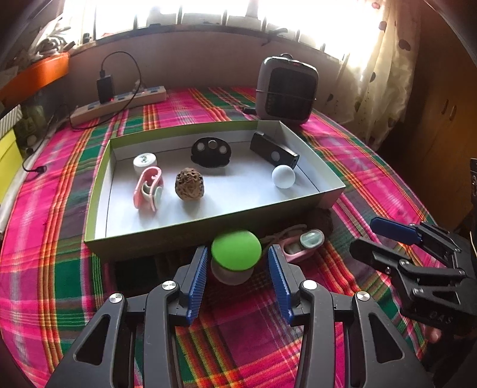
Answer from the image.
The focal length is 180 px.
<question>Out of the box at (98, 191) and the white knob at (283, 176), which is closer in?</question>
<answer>The box.</answer>
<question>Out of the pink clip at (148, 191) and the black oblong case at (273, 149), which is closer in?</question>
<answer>The pink clip.</answer>
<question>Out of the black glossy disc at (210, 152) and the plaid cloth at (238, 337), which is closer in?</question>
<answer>The plaid cloth.</answer>
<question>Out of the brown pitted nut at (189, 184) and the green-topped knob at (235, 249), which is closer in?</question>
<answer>The green-topped knob.</answer>
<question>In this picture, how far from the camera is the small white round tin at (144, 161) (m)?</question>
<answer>0.178 meters.</answer>
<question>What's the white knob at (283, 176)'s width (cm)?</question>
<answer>2.7 centimeters.</answer>
